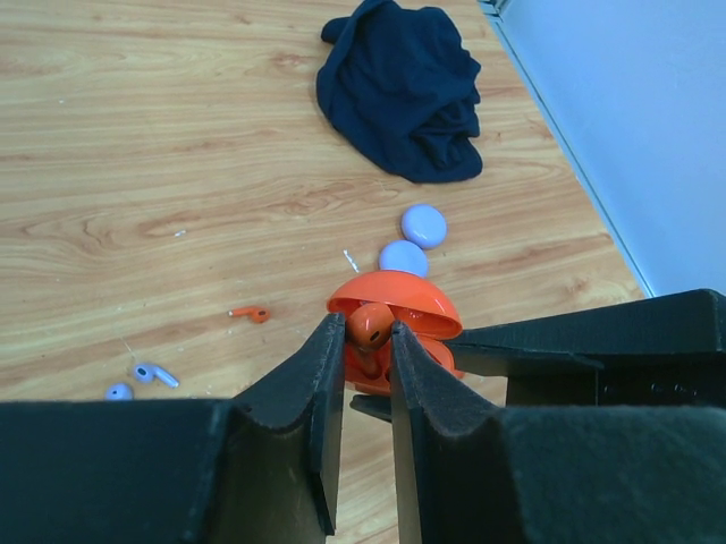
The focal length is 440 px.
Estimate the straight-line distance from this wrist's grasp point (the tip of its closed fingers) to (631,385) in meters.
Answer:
0.10

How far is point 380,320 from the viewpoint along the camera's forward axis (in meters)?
0.14

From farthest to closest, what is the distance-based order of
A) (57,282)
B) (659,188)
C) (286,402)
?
1. (659,188)
2. (57,282)
3. (286,402)

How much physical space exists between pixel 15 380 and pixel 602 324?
1.181 ft

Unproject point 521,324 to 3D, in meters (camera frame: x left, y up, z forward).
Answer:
(-0.056, -0.018, 0.164)

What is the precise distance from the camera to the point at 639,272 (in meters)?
0.65

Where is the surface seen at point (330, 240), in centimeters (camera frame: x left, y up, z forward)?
(3.8, 3.4, 43.4)

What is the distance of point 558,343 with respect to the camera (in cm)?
15.7

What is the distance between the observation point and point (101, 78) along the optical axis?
41.5cm

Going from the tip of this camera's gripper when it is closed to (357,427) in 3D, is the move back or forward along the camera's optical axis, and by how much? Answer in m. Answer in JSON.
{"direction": "forward", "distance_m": 0.221}

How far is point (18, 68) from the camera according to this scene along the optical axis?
39.0 cm

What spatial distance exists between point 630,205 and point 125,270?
670mm

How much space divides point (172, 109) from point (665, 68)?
61.3 cm

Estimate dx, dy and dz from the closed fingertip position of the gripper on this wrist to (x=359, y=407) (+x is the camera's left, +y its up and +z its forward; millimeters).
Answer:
(4, -33, 26)

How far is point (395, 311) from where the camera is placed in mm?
148

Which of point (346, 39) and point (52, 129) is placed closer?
point (52, 129)

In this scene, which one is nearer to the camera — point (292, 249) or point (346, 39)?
point (292, 249)

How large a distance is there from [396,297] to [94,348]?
282 mm

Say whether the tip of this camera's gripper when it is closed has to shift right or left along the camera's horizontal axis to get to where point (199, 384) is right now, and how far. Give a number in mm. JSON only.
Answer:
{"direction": "left", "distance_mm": 131}

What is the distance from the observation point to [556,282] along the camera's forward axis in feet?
1.71

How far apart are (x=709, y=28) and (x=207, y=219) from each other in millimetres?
624

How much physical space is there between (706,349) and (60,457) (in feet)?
0.52

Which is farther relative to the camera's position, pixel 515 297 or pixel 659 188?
pixel 659 188

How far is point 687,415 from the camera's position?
3.4 cm

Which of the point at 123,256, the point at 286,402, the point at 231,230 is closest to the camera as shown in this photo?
the point at 286,402

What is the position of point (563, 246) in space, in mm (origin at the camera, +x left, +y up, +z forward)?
(-241, 37, 551)

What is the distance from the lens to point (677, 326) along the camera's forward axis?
13.9 centimetres
